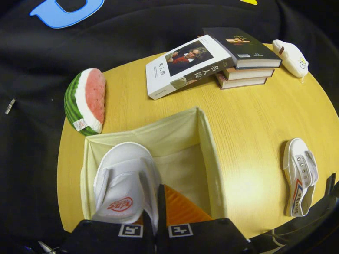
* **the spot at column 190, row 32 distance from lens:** 51.8 cm
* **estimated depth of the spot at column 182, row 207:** 9.3 cm
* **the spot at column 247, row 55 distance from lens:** 29.5 cm
